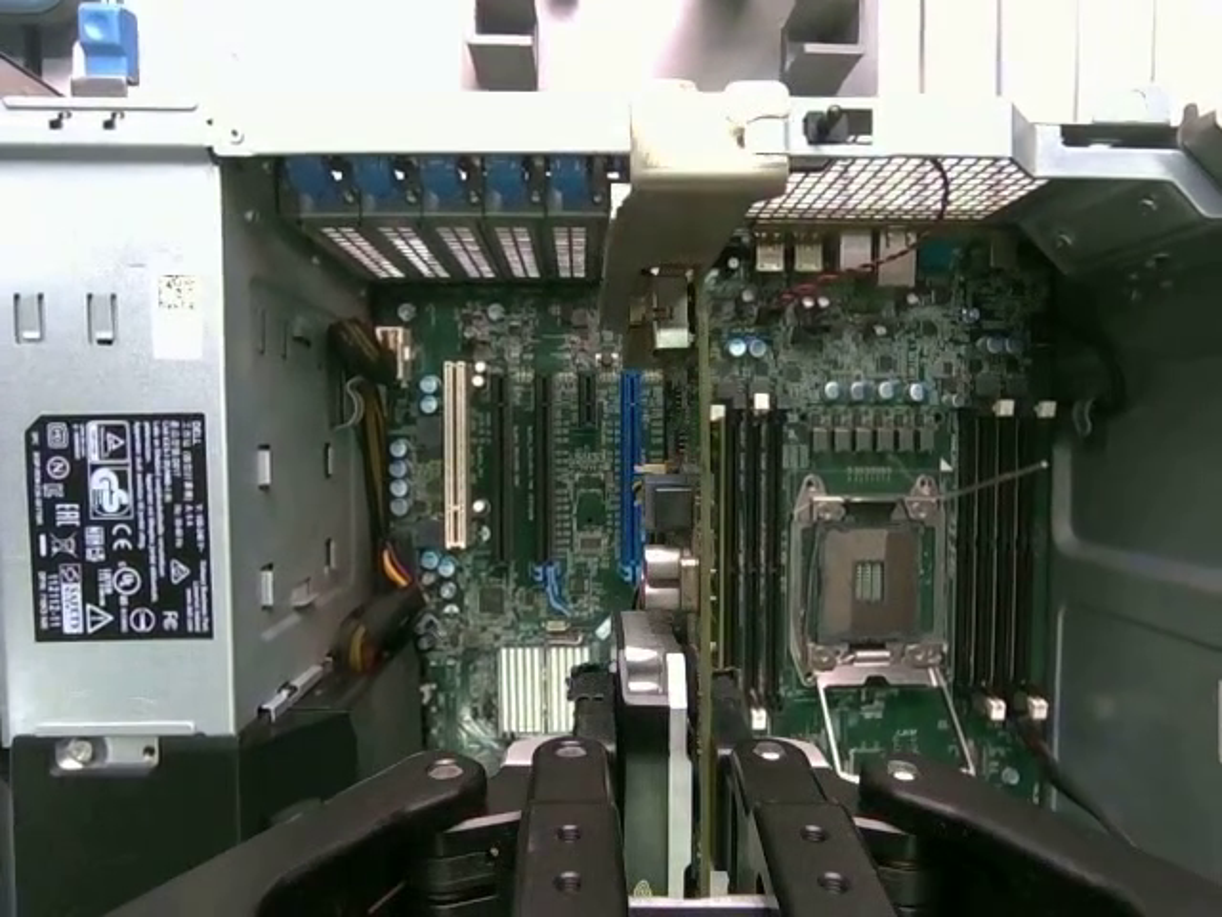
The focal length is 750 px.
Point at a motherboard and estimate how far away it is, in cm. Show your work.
Position in the image: (881, 444)
Endpoints: (392, 515), (1045, 515)
Span in pixels = 1045 - 392 = 653 px
Actual span: about 31.6 cm
Distance from the camera = focal length * actual span / span in pixels = 750 * 31.6 / 653 = 36.3 cm
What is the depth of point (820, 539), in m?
0.362
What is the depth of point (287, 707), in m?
0.243
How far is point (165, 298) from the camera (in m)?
0.208
